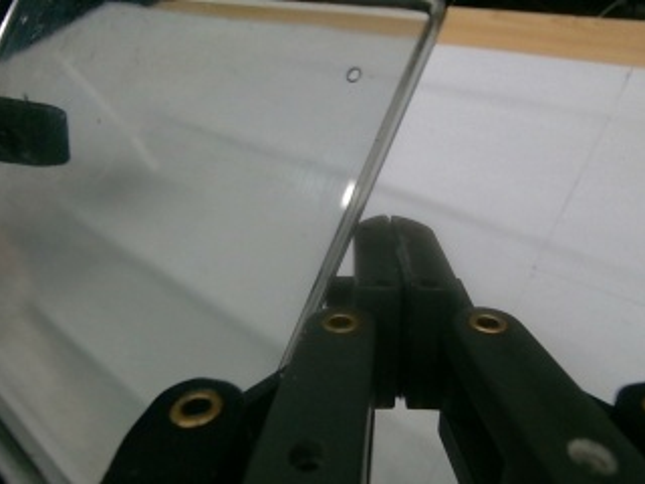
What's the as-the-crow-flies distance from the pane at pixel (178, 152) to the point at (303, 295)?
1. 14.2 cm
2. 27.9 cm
1

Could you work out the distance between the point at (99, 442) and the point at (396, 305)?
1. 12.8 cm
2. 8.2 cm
1

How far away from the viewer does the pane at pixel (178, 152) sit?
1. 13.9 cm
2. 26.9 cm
2

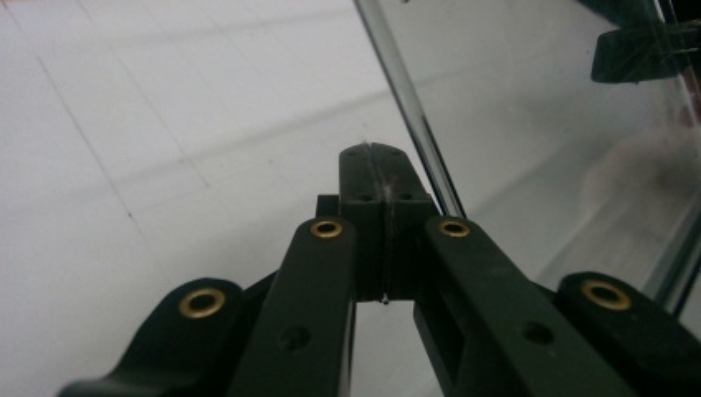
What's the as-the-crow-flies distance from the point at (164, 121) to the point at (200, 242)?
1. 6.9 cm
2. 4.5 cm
1

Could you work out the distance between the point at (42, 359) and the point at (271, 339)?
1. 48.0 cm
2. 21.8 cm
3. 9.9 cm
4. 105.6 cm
3

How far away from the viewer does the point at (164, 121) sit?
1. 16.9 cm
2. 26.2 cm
1

